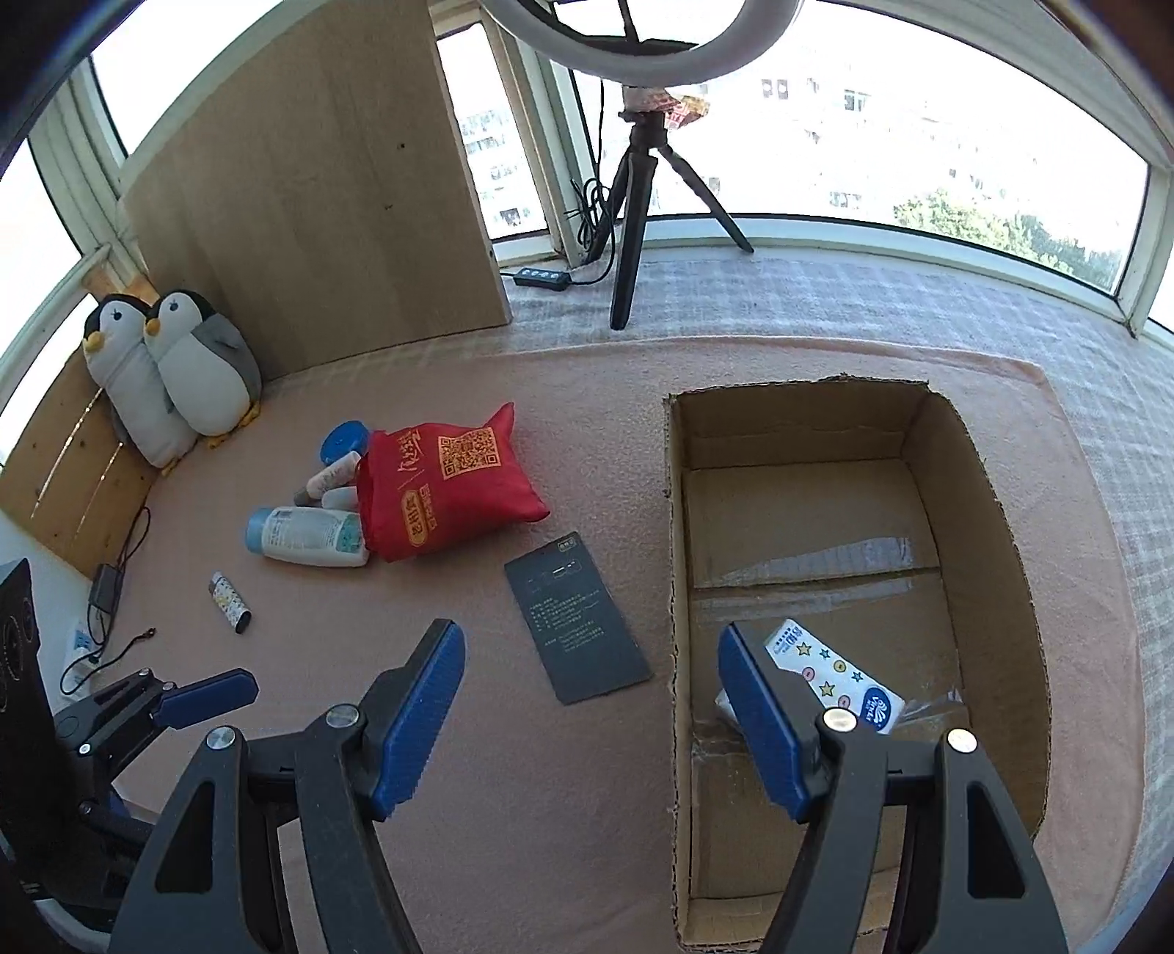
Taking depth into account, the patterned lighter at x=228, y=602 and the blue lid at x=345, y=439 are 18.3 cm apart.
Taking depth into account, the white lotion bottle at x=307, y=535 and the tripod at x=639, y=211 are 36.7 cm apart.
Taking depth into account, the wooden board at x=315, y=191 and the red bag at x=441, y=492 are 36.2 cm apart.
